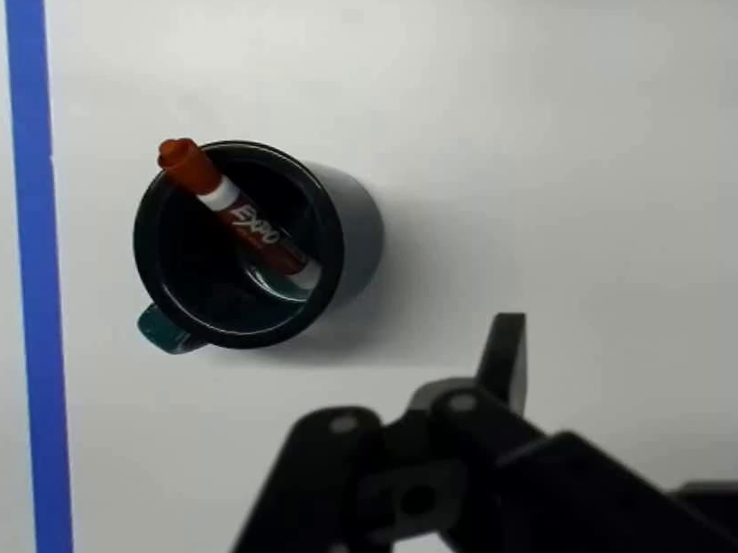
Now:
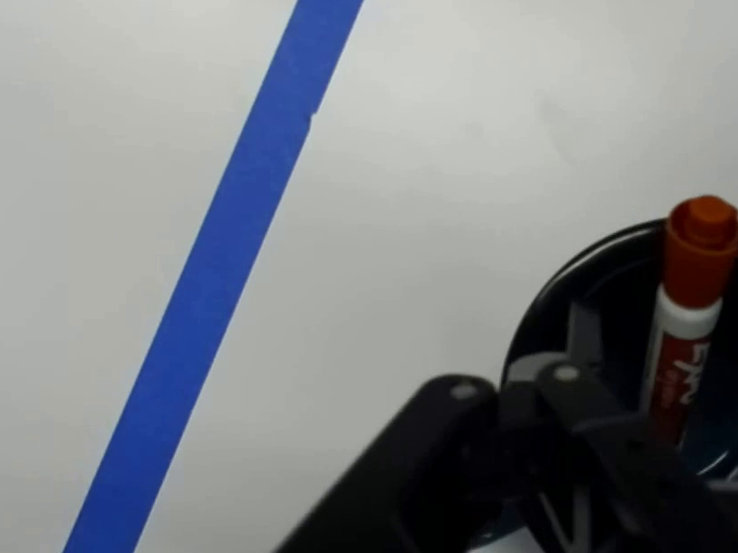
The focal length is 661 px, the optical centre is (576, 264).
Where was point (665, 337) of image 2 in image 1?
[215, 212]
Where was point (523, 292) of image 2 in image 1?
hidden
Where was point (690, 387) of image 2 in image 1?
[262, 233]
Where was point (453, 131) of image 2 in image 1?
[138, 135]
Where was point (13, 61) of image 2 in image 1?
out of view
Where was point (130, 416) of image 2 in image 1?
[35, 364]
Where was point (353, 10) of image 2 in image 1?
[46, 84]
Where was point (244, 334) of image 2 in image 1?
[75, 298]
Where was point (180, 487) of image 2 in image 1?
[80, 392]
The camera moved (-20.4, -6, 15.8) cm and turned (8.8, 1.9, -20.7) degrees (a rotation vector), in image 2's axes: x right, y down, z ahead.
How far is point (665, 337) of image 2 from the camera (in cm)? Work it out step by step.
In image 1: (215, 212)
Lens distortion: small
Without the rotation = (215, 212) rotated by (-8.8, -1.9, 20.7) degrees = (216, 183)
Parallax in x = 216 - 665 = -449 px
Pixels from centre = 216 - 576 = -360 px
Depth = (focal length * move right - pixels from centre * move ahead) / parallax = (661 * (-20.4) - (-360) * 15.8) / (-449) = (-13484.4 - (-5688)) / (-449) = -7796.4 / (-449) = 17.4 cm
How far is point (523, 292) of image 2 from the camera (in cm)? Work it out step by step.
In image 1: hidden, so can't triangulate
Estimated depth ≈ 25.8 cm
